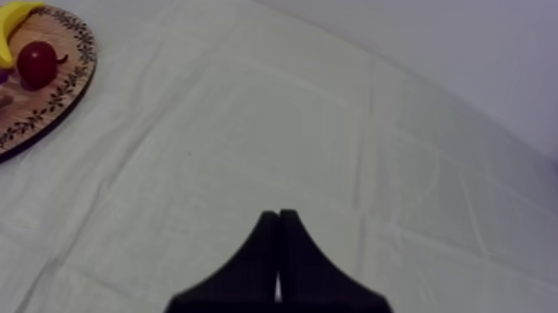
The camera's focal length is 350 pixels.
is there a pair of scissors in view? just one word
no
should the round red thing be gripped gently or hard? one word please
gently
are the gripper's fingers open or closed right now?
the gripper looks closed, with its fingers together.
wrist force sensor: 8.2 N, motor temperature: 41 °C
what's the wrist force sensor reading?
it reads 8.2 N
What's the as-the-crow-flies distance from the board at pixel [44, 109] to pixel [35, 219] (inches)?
5.6
